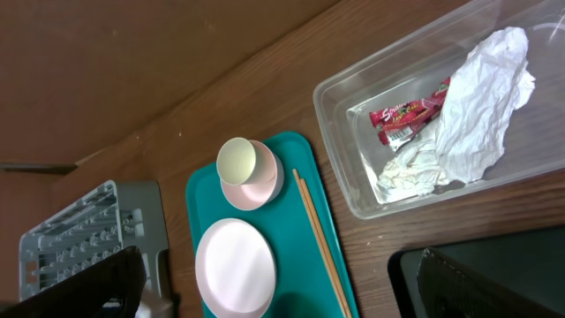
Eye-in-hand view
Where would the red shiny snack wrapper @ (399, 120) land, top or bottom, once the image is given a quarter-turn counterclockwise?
Top
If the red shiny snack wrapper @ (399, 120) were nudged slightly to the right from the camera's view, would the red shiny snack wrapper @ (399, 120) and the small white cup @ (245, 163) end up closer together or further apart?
Further apart
